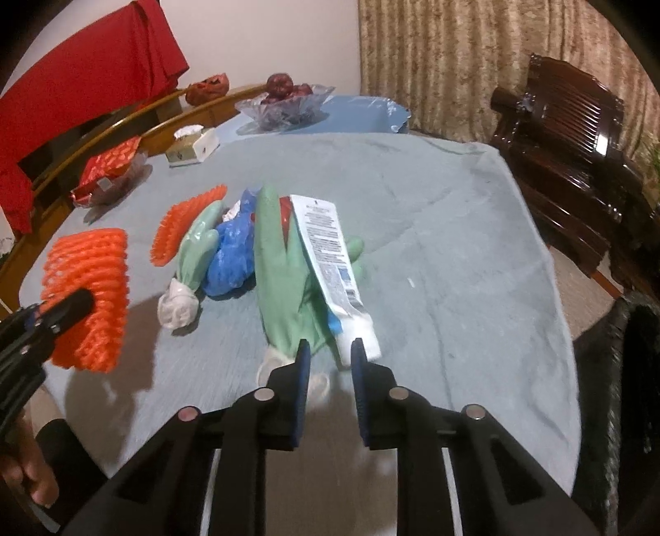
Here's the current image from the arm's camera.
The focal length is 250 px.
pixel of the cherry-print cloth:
No cherry-print cloth visible.
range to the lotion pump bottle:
No lotion pump bottle in view.
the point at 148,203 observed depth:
39.8 centimetres.
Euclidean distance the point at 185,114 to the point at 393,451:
142.6 centimetres.
